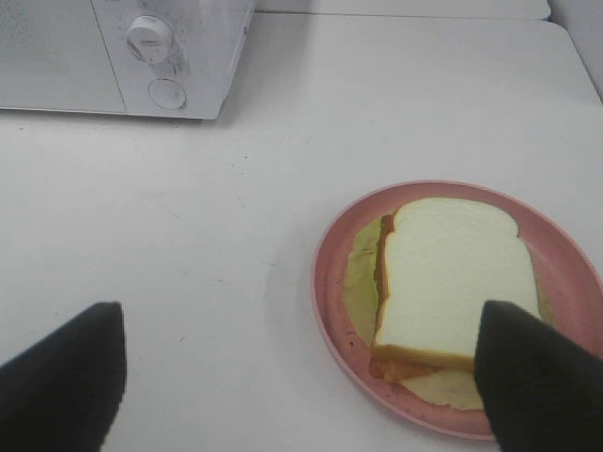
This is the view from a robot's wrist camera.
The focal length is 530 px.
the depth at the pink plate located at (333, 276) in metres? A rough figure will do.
0.42 metres
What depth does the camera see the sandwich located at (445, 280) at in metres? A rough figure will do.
0.37 metres
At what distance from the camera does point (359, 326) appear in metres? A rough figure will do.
0.38 metres
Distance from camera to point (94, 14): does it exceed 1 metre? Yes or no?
no
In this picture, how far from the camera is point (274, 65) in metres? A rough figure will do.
0.62 metres
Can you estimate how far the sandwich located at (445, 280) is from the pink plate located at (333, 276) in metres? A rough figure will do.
0.09 metres
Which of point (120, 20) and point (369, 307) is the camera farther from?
point (120, 20)
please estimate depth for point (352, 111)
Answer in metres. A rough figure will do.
0.56 metres
